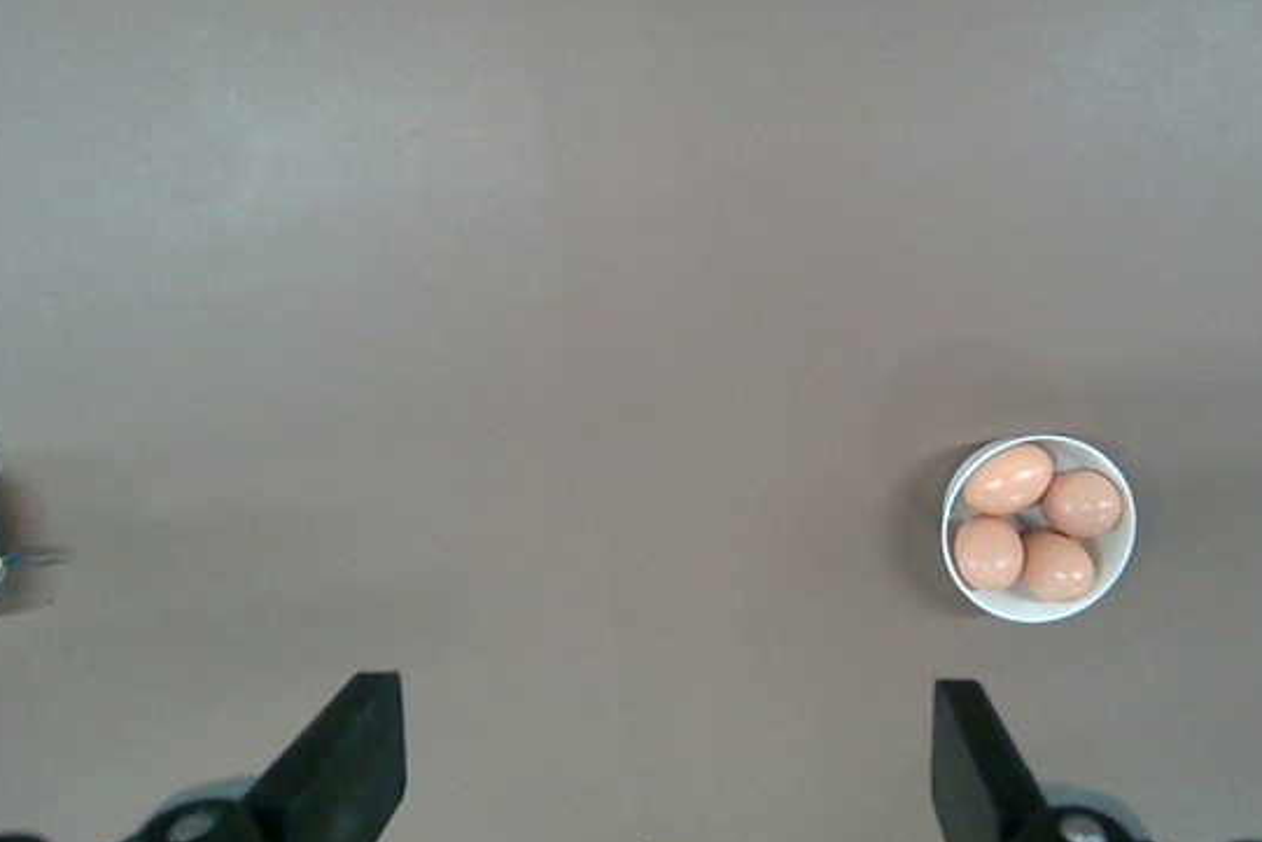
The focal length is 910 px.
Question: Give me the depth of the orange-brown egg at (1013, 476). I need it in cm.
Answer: 54.8 cm

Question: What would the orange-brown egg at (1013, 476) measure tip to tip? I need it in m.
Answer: 0.055 m

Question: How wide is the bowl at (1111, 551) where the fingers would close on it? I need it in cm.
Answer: 11.5 cm

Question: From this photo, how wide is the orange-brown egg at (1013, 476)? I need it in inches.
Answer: 1.5 in

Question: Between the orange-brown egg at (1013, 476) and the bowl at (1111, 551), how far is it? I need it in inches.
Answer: 3.1 in

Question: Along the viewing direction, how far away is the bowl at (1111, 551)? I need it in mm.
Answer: 554 mm

